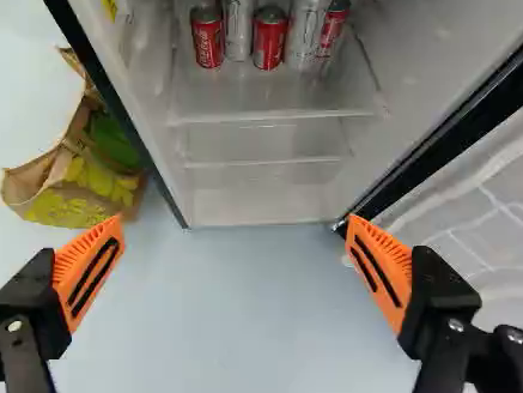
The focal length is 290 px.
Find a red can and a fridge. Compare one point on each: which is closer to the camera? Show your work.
Red can: at (269, 17), depth ≈ 48.3 cm
Fridge: at (448, 130), depth ≈ 39.3 cm
Depths: 39.3 < 48.3
Answer: fridge
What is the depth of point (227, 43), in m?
0.543
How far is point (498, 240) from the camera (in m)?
0.333
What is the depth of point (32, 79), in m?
1.101
